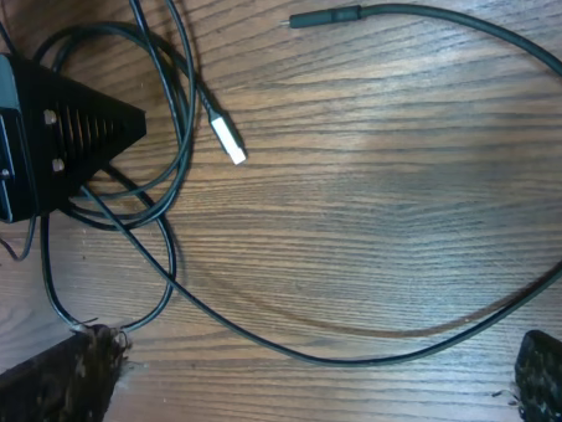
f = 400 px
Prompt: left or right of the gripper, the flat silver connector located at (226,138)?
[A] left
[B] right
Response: [A]

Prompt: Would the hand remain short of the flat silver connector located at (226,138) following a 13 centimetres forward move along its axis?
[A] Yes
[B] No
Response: [A]

